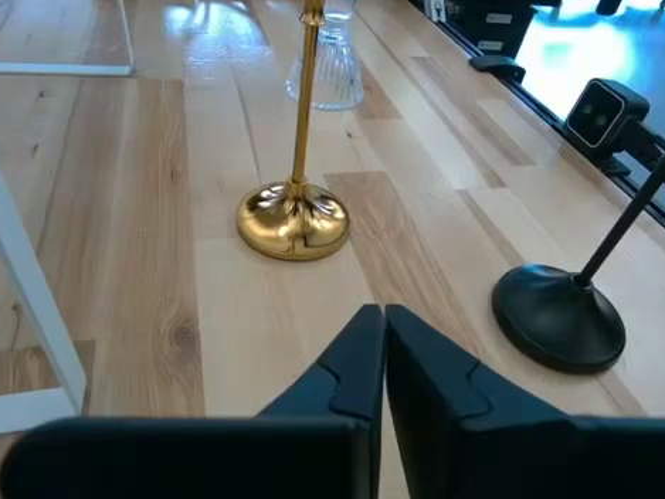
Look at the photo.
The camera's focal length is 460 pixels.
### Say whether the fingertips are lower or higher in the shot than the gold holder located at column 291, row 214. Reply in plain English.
In the shot, the fingertips appear lower than the gold holder located at column 291, row 214.

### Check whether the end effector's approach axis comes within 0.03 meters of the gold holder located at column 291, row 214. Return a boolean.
false

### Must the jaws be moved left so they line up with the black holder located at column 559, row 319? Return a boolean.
false

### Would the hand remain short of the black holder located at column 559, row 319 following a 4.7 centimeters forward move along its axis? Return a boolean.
true

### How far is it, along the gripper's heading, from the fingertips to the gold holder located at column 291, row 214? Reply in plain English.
To be level with the gold holder located at column 291, row 214, the gripper must still advance 6 inches.

